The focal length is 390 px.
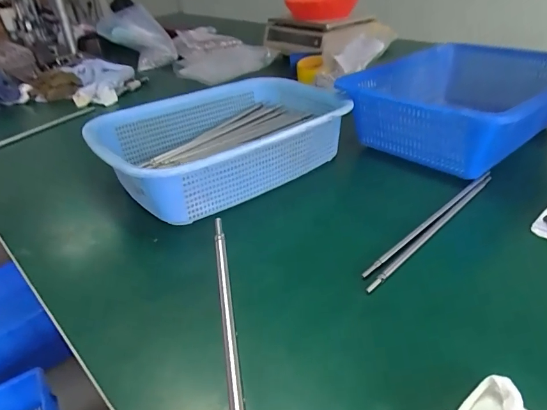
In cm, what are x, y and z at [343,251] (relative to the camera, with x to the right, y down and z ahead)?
(8.0, 5.3, 44.2)

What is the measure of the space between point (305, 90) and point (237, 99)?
115 mm

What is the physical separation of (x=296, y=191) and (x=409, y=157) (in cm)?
17.9

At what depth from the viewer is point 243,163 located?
1.542 feet

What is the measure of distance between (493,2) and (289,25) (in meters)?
0.470

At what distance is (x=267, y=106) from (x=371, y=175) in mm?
206

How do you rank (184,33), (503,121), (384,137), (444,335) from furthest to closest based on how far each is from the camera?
(184,33) → (384,137) → (503,121) → (444,335)

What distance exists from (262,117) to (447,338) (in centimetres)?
42.5

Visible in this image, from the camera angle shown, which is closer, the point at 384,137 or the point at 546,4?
the point at 384,137

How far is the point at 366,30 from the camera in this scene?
906 mm

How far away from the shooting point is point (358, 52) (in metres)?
0.795

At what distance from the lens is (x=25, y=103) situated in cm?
84.8

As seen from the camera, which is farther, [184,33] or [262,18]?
[262,18]

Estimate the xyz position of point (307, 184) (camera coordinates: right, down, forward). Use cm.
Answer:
(4.9, -3.0, 57.1)

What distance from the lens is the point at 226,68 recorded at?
93.7 cm

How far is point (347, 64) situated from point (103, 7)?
83.7 centimetres

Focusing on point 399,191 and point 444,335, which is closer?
point 444,335

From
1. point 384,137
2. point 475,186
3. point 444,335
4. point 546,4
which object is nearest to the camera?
point 444,335

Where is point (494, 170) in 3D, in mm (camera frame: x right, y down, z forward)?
(301, -48, 514)

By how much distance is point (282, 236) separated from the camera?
48.2cm

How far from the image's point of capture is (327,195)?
563mm

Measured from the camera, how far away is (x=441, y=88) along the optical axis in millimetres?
697

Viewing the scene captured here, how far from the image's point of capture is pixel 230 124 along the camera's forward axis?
0.638 metres
